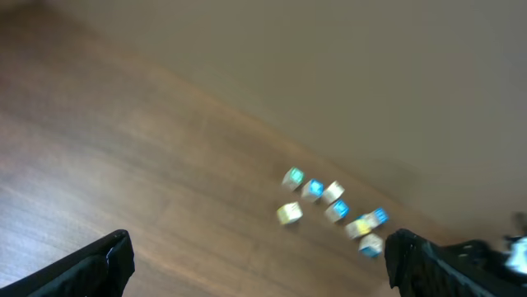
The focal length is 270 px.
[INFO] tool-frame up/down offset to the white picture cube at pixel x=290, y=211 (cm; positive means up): -24.9
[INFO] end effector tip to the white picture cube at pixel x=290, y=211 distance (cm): 41.1
